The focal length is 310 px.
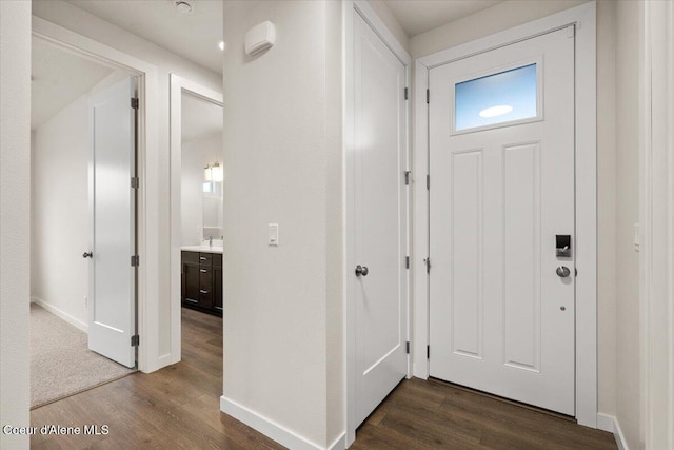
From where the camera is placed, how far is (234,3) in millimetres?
1973

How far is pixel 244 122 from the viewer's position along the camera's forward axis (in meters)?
1.91

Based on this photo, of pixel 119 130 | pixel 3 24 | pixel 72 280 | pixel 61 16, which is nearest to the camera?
pixel 3 24

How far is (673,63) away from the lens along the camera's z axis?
836 mm

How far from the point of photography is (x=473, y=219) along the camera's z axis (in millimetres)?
2273

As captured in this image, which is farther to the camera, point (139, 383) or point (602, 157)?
point (139, 383)

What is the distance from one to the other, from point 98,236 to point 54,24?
1.73 meters

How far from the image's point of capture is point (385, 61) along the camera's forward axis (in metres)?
2.19

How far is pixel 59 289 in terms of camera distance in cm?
421

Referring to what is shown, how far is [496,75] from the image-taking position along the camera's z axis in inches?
87.4

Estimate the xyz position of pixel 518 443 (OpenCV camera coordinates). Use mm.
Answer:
(1005, 1206, 1734)

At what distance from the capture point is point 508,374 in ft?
7.06

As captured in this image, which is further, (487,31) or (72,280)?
(72,280)

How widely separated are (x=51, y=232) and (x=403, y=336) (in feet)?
16.5

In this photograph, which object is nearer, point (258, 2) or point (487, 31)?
point (258, 2)

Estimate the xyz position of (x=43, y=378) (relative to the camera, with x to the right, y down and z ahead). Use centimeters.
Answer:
(-231, 121, 247)

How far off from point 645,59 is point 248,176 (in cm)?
176

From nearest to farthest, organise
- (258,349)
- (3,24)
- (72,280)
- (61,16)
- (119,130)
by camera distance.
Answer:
(3,24) < (258,349) < (61,16) < (119,130) < (72,280)

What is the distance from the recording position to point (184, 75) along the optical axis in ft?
9.80

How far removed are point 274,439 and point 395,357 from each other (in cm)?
97

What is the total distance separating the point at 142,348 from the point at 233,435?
4.38ft

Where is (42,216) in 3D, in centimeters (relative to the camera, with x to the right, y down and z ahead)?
(-436, -12, 465)

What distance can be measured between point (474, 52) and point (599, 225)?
143 cm
